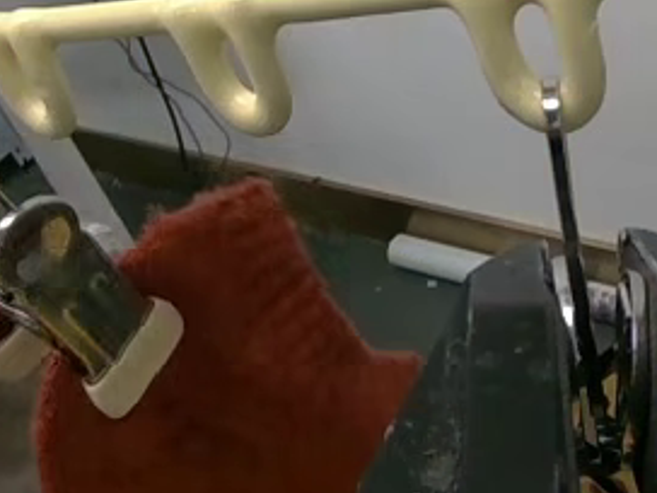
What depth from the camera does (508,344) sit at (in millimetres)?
76

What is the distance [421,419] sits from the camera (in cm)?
7.4

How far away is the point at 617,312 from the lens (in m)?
0.10

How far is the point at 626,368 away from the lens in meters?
0.09

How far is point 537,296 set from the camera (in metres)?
0.08

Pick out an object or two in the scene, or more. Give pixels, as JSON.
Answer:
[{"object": "small dark metal clip", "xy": [568, 296]}]
